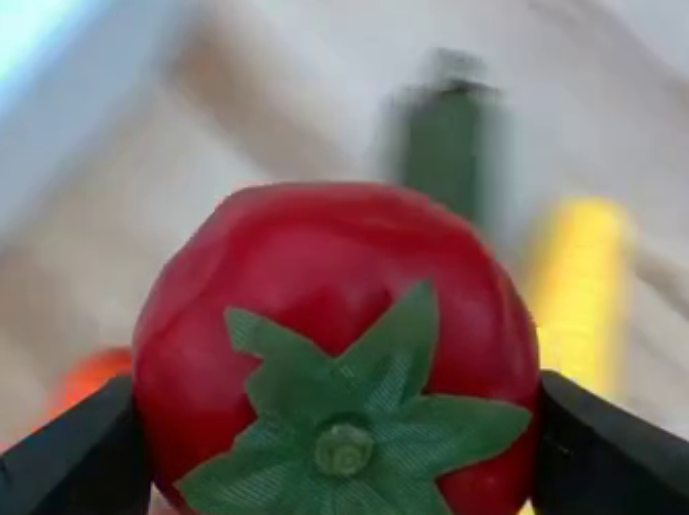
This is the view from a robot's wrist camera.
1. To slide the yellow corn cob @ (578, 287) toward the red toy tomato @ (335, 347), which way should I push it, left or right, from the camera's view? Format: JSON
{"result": "left"}
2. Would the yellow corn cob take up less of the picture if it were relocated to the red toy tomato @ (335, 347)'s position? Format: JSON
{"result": "no"}
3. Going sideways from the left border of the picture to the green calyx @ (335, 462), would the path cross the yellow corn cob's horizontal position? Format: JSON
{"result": "no"}
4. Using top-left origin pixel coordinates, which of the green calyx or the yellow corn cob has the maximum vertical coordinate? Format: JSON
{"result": "the green calyx"}
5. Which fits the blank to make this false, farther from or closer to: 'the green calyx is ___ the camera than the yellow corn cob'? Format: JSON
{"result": "farther from"}
